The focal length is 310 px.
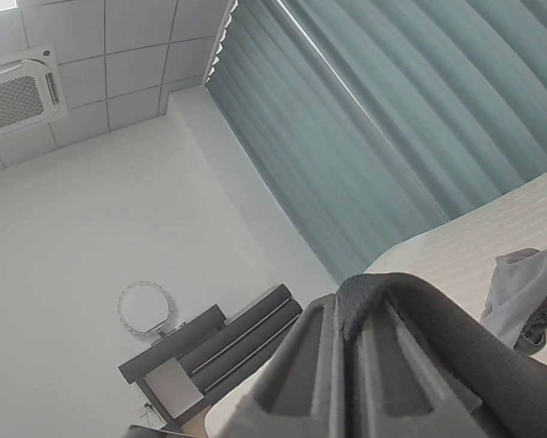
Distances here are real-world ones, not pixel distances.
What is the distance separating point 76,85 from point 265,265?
7.968ft

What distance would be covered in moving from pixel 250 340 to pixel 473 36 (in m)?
2.886

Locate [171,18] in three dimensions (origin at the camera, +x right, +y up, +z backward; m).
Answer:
(-0.957, 1.631, -2.290)

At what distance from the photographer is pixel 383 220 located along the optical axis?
2.319m

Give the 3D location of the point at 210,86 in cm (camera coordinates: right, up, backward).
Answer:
(-78.4, 150.2, -344.4)

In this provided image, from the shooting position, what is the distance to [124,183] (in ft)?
10.730

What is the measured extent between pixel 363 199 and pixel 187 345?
195.2 centimetres

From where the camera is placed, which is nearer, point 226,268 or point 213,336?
point 213,336

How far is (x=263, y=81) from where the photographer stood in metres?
2.640

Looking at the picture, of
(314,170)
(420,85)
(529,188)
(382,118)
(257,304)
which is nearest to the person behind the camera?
(529,188)

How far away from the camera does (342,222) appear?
2.714m

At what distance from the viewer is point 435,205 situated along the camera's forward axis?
188.4 cm

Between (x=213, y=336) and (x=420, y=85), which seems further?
(x=213, y=336)

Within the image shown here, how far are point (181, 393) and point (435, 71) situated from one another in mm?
3326

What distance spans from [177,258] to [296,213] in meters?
1.295

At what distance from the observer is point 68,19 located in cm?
177.6

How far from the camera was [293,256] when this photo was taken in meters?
3.231

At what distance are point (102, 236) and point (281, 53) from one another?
2.455 meters

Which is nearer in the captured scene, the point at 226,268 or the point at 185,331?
the point at 185,331

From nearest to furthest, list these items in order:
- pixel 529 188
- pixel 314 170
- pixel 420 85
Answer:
1. pixel 529 188
2. pixel 420 85
3. pixel 314 170

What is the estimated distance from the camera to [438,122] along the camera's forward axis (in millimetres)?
1583

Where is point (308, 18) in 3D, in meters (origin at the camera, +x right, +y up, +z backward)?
(0.211, 1.418, -1.916)

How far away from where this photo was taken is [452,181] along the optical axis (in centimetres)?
170.3
